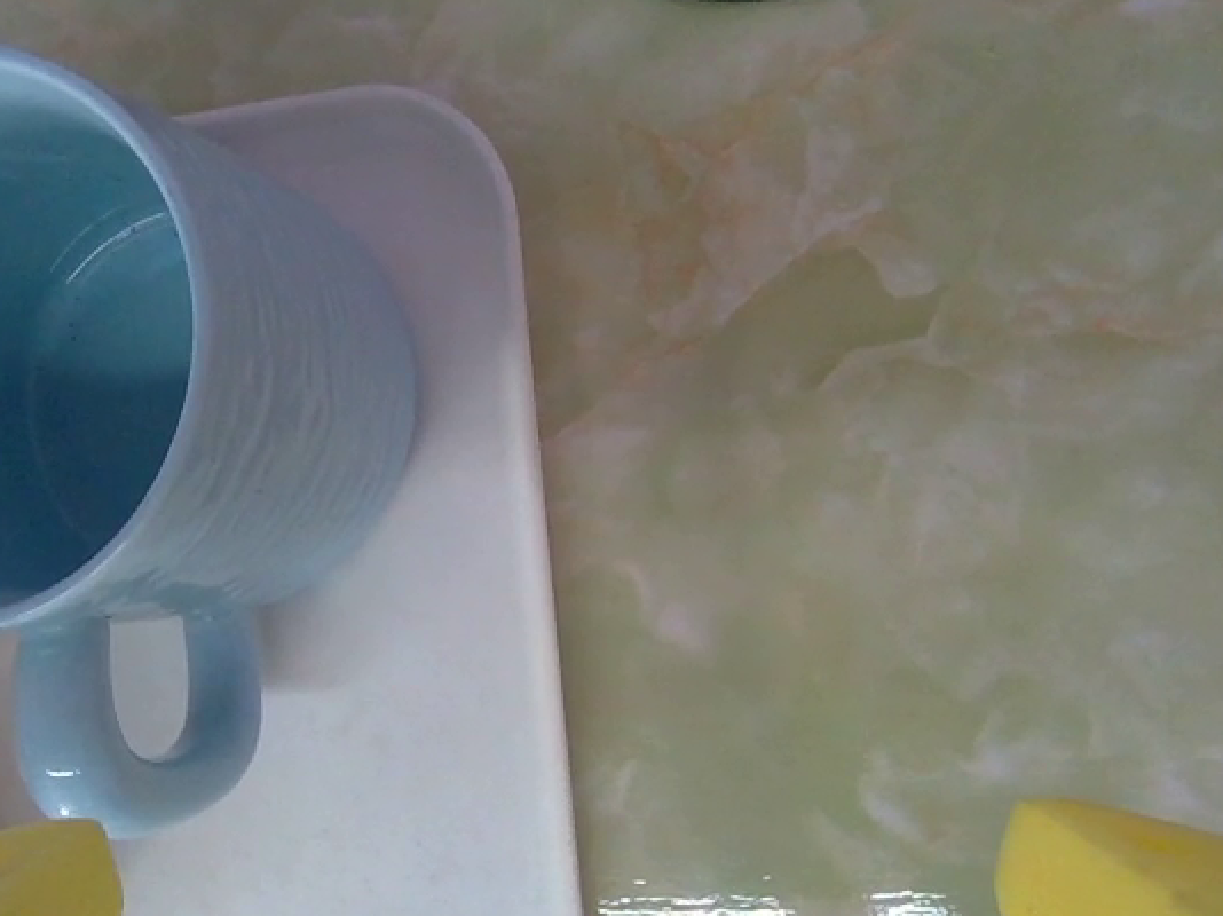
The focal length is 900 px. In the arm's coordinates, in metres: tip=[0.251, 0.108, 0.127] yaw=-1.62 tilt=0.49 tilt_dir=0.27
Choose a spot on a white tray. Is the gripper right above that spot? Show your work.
White tray: at (379, 896)
Where the gripper would land: (639, 674)
Error right in the image ≈ -0.063 m
Error up in the image ≈ -0.053 m
Image right, in the arm's axes = (cos(yaw), sin(yaw)) = (cos(-1.62), sin(-1.62)) = (-0.049, -0.999)
Image up, in the arm's axes = (-sin(yaw), cos(yaw)) = (0.999, -0.049)
Move = error right × image right + error up × image up = -0.063 × (-0.049, -0.999) + (-0.053) × (0.999, -0.049) = (-0.050, 0.066) m
Target = tip + move = (0.251, 0.108) + (-0.050, 0.066) = (0.201, 0.174) m
Length of the move = √((-0.050)² + 0.066²) = 0.083 m
Lined up (within 0.02 m)? 0.083 ≥ 0.02, so no
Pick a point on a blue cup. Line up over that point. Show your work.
Blue cup: at (108, 374)
Where the gripper would land: (639, 674)
Error right in the image ≈ -0.126 m
Error up in the image ≈ 0.075 m
Image right, in the arm's axes = (cos(yaw), sin(yaw)) = (cos(-1.62), sin(-1.62)) = (-0.049, -0.999)
Image up, in the arm's axes = (-sin(yaw), cos(yaw)) = (0.999, -0.049)
Move = error right × image right + error up × image up = -0.126 × (-0.049, -0.999) + 0.075 × (0.999, -0.049) = (0.081, 0.122) m
Target = tip + move = (0.251, 0.108) + (0.081, 0.122) = (0.332, 0.230) m
Length of the move = √(0.081² + 0.122²) = 0.146 m
Lined up before the move (within 0.02 m)? 0.146 ≥ 0.02, so no
